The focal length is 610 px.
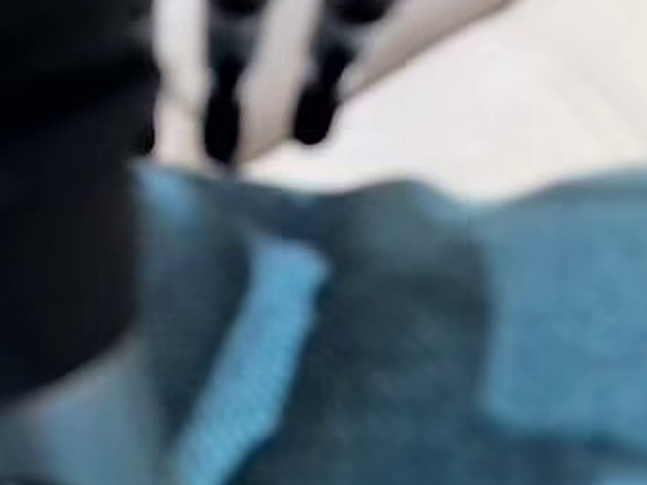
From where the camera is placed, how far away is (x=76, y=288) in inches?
2.31

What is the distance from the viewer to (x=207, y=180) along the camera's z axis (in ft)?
0.44

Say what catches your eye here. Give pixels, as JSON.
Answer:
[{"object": "cloth", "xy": [568, 399]}]

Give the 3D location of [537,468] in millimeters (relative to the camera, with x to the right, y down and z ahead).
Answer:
(32, 35, 104)

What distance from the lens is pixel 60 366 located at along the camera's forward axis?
0.203 ft

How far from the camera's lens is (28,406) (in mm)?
62

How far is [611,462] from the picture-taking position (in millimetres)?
104

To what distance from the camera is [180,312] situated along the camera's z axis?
10.4 cm

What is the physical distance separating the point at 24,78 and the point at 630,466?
101 mm

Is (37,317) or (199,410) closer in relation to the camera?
(37,317)

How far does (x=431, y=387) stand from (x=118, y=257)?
0.221 ft

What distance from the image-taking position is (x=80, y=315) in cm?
6.1

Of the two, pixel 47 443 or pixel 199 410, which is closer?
pixel 47 443

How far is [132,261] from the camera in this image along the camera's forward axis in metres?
0.07

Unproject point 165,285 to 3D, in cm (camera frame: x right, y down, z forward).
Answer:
(-2.8, 0.8, 10.4)

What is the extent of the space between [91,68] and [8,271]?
0.02 meters
